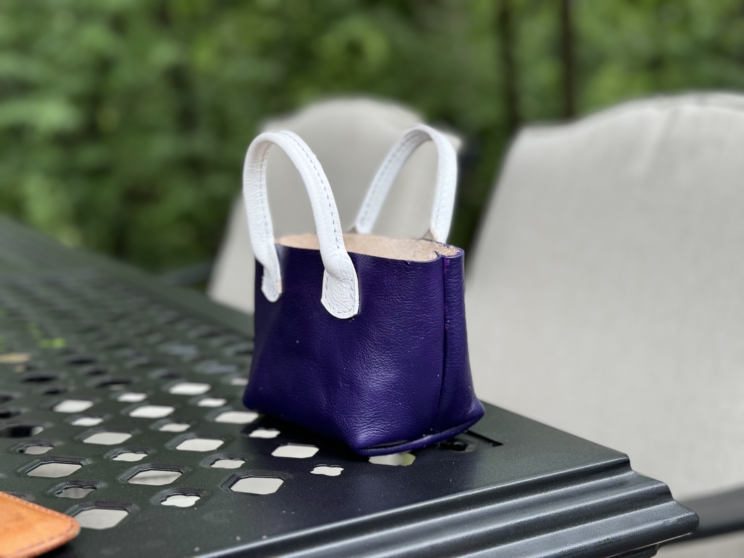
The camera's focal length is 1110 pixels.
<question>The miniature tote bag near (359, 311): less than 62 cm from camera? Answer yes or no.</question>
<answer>Yes.</answer>
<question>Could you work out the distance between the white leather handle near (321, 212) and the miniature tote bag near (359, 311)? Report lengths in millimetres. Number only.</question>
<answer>37</answer>
